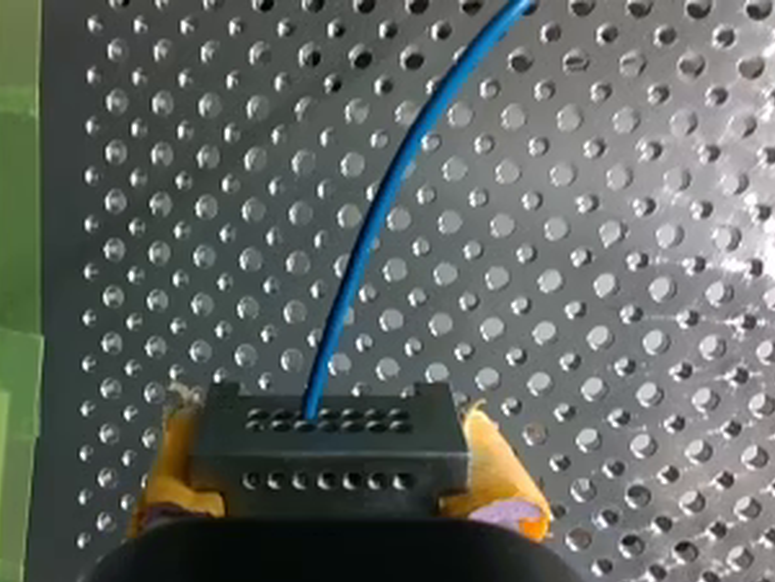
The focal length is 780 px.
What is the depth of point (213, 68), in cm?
31.4
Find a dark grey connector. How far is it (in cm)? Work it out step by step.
Location: (329, 435)
Edge pixels: (189, 451), (466, 451)
Size in pixels = 466 - 189 = 277 px
True size ≈ 4.4 cm
Distance from the camera = focal length · true size / size in pixels = 780 · 4.4 / 277 = 12.4 cm
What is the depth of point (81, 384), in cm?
34.4
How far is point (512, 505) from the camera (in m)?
0.12
